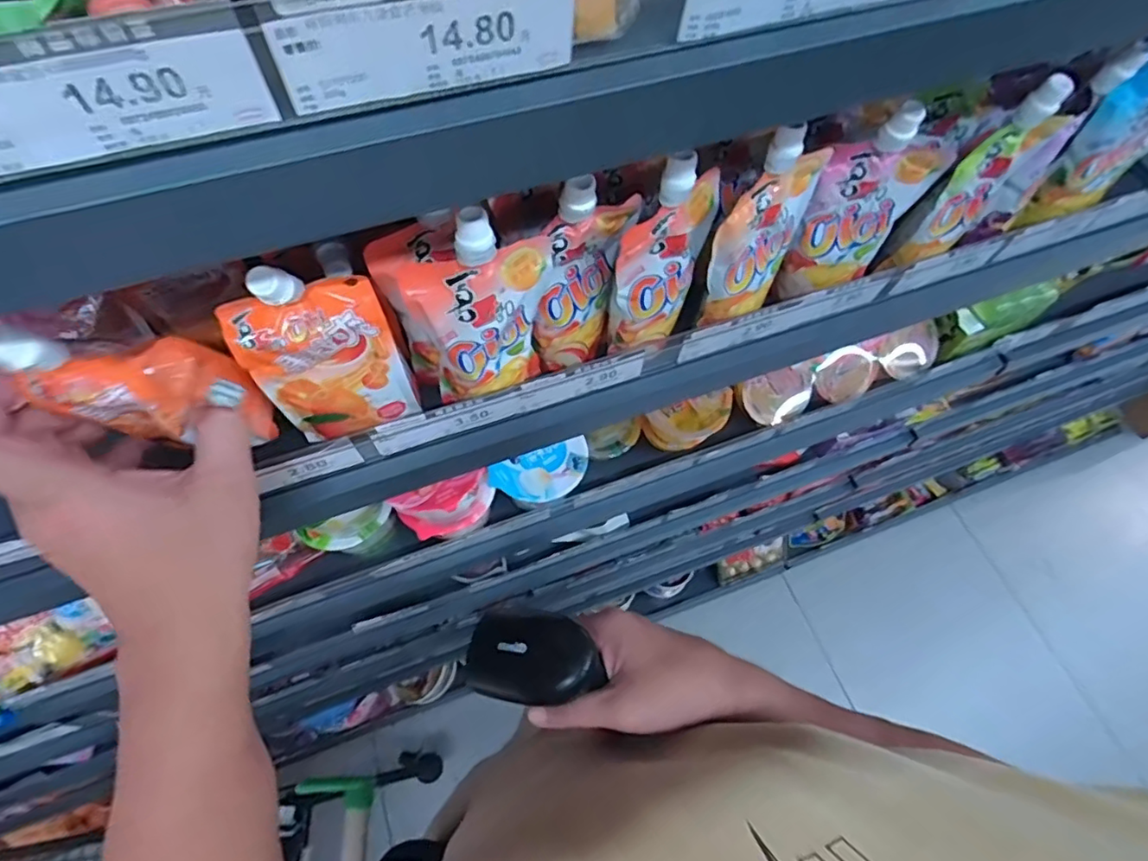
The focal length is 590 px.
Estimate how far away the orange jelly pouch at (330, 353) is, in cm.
35.3
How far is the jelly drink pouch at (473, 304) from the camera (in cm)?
35.6
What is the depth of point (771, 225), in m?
0.38
